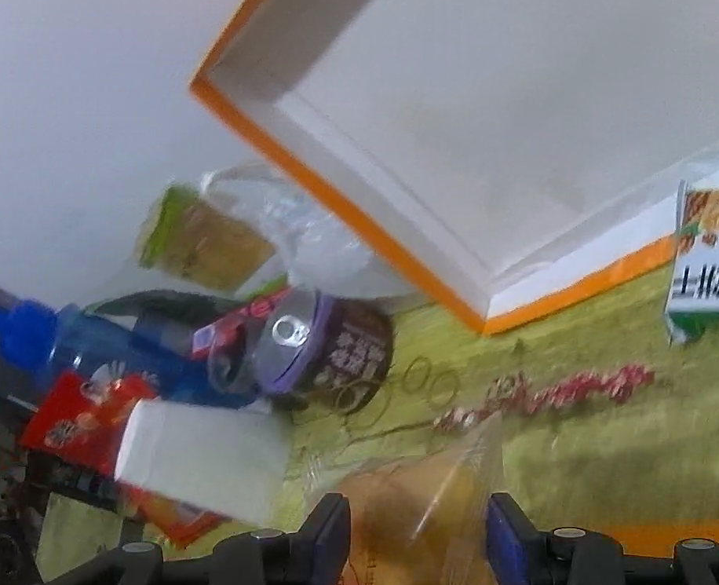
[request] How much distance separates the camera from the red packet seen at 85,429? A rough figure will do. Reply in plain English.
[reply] From where the picture was taken, the red packet seen at 85,429 is about 63 cm away.
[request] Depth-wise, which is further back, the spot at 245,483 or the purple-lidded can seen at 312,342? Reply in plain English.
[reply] In terms of distance to the camera, between the spot at 245,483 and the purple-lidded can seen at 312,342 the larger belongs to the spot at 245,483.
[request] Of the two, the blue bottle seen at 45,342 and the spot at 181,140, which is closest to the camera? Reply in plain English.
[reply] Between the blue bottle seen at 45,342 and the spot at 181,140, the one that comes first in depth is the spot at 181,140.
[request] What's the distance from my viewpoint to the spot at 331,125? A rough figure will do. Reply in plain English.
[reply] Looking through the camera, the spot at 331,125 is about 37 cm away.
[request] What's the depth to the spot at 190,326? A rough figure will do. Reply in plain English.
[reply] From where the picture was taken, the spot at 190,326 is about 70 cm away.
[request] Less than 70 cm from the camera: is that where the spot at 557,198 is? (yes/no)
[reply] Yes
